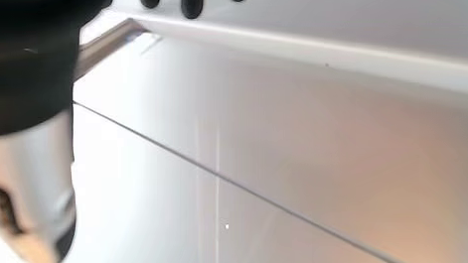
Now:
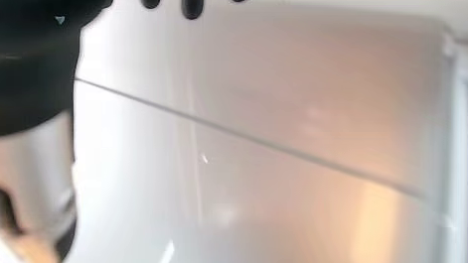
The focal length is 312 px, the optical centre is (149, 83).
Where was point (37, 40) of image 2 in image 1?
on the gripper
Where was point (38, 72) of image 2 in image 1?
on the gripper
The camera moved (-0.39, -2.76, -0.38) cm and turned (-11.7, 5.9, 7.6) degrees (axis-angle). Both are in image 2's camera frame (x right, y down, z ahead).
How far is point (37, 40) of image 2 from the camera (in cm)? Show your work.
Match in image 1: it moves with the camera, so can't triangulate
Depth by eye ≈ 6.0 cm
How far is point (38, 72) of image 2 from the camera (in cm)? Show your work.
Match in image 1: it moves with the camera, so can't triangulate
Depth by eye ≈ 6.4 cm
